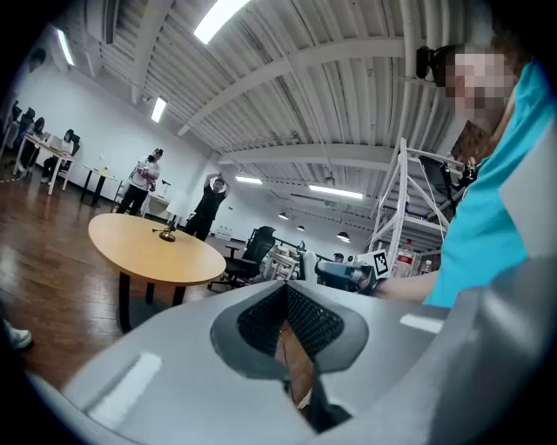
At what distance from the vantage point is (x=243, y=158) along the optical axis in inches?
137.67

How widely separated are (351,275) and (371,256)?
84 mm

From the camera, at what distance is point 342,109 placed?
158.1 centimetres

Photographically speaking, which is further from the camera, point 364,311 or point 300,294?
point 300,294

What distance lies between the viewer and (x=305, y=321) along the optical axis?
74 mm

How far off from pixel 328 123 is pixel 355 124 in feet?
1.51

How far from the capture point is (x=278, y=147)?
2.96 m

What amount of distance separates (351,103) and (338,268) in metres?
2.24

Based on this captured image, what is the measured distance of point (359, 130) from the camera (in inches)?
71.48

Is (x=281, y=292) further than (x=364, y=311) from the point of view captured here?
Yes

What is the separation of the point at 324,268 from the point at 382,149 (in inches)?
101.40

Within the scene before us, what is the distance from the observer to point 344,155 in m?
2.17

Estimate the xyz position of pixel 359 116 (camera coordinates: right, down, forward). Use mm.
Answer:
(1069, -1537, 1557)

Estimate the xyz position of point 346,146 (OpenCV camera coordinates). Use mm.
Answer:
(1084, -1316, 2158)

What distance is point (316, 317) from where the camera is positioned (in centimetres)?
6.6

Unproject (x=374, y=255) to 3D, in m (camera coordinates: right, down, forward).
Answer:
(0.209, 0.095, 0.278)

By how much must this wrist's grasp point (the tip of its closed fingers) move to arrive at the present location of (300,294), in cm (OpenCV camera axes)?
(0.0, 0.0, -2.8)

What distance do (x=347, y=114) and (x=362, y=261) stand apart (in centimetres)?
228.0

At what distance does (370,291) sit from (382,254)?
103 millimetres

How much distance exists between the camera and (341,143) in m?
2.21

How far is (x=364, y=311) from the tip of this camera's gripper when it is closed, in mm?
65

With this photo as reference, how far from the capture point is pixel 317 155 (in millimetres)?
2464
